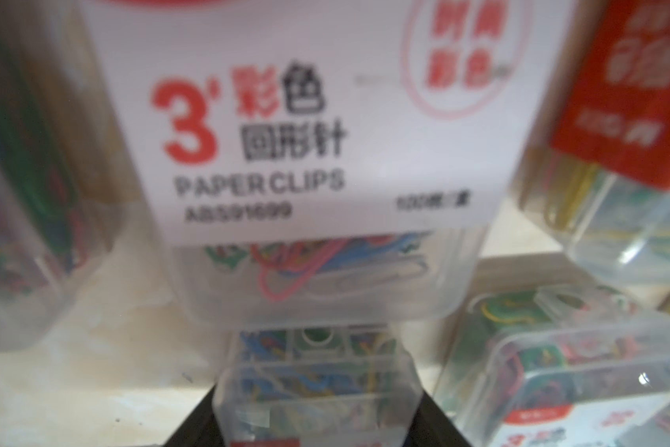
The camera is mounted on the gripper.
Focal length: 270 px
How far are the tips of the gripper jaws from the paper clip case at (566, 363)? The fingertips are 7.3 cm from the paper clip case at (566, 363).
